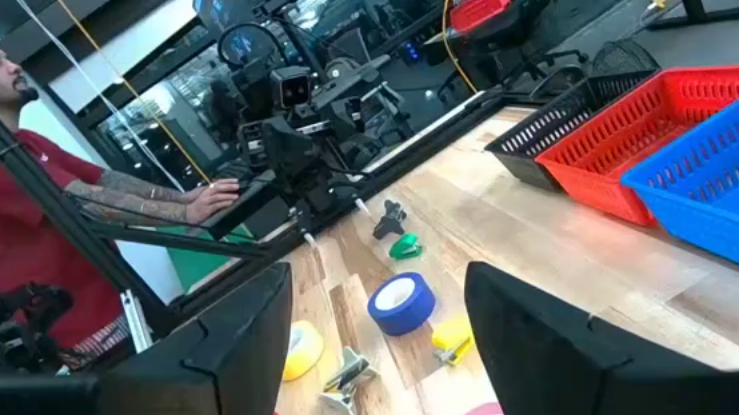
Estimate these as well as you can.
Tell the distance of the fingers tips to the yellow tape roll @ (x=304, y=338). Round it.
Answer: The yellow tape roll @ (x=304, y=338) lies roughly 37cm from the fingertips.
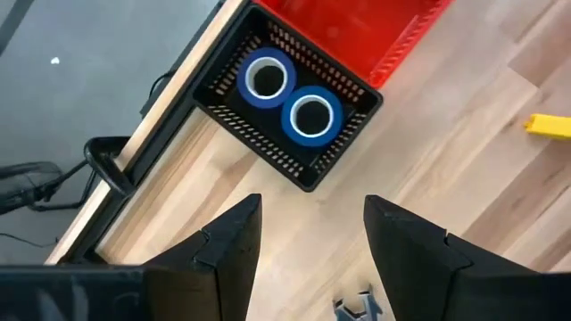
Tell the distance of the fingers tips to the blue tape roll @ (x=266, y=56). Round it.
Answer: The blue tape roll @ (x=266, y=56) lies roughly 23cm from the fingertips.
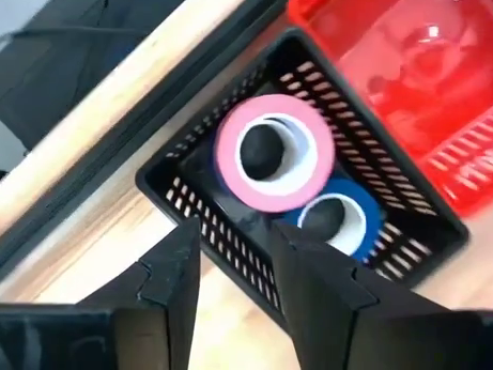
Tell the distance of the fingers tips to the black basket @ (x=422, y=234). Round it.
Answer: The black basket @ (x=422, y=234) lies roughly 16cm from the fingertips.
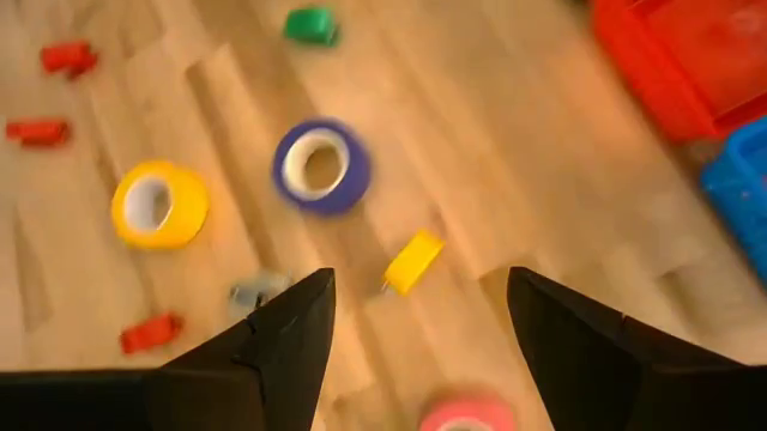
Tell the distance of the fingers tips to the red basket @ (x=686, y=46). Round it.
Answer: The red basket @ (x=686, y=46) lies roughly 24cm from the fingertips.
